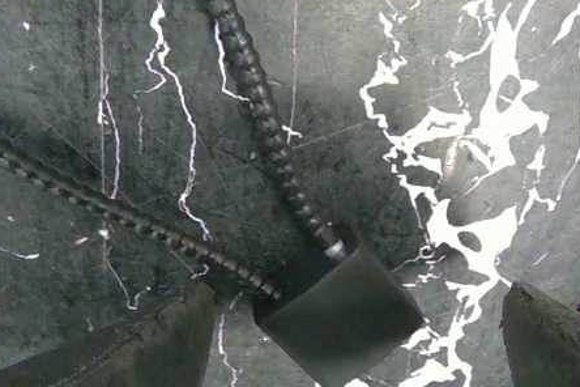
Question: How far are the gripper fingertips from the black padlock seen at (344,317)? I need it in millimetres. Leave out the unit.
Answer: 8

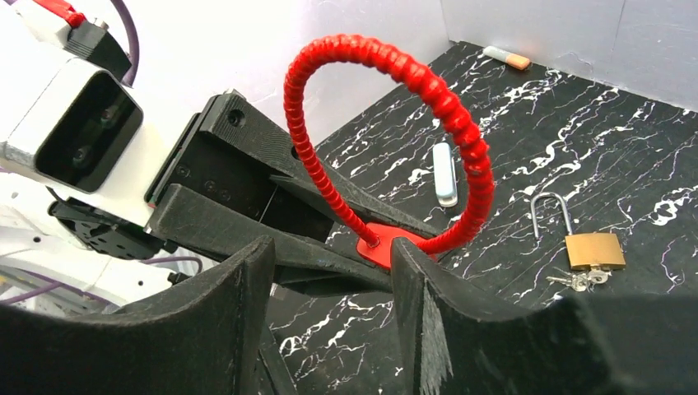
Question: How far are the gripper fingertips from the padlock seen at (594,251)? I need it in millimetres. Leave out the unit.
Answer: 425

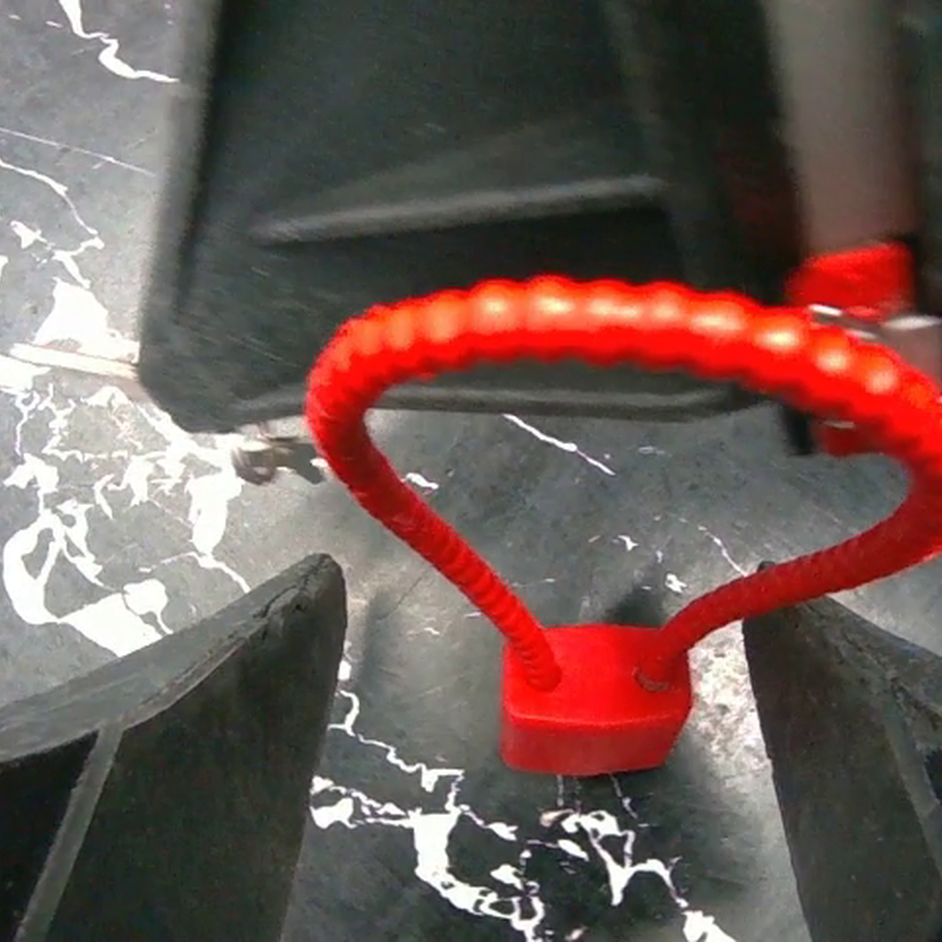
Question: How far are the gripper fingertips from the padlock seen at (591,727)? I need it in millimetres. Leave out the unit.
Answer: 28

